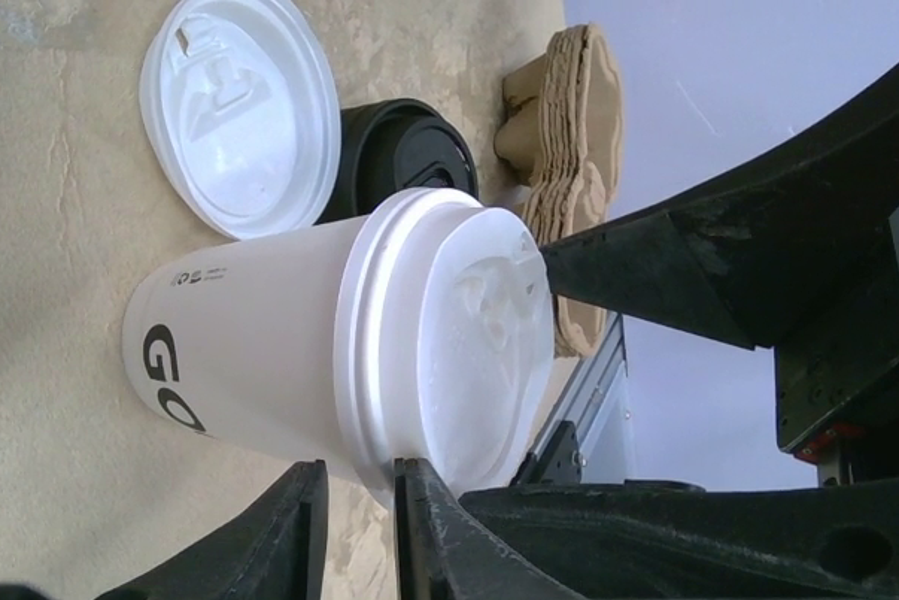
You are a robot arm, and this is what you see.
In a Cartesian frame with y pointing up over the image, would subtracting the y of the black lid at pixel (406, 150) from the y of the white-lidded paper cup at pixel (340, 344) give a positive or negative number? Negative
If this photo were cut into a left photo and a right photo, which one, left or right, would the white lid at pixel (239, 97) mostly fit into? Left
If you flipped this picture across its vertical axis, on which side of the black lid at pixel (406, 150) would the white lid at pixel (239, 97) be: right or left? Right
If a point cloud filter discards everything beyond a cutoff distance, which of the white-lidded paper cup or the white lid at pixel (239, 97) could survive while the other is cut? The white-lidded paper cup
Suppose a cable pulls the black lid at pixel (406, 150) and the white-lidded paper cup toward the lens at the same speed. Does the white-lidded paper cup arrive first? Yes
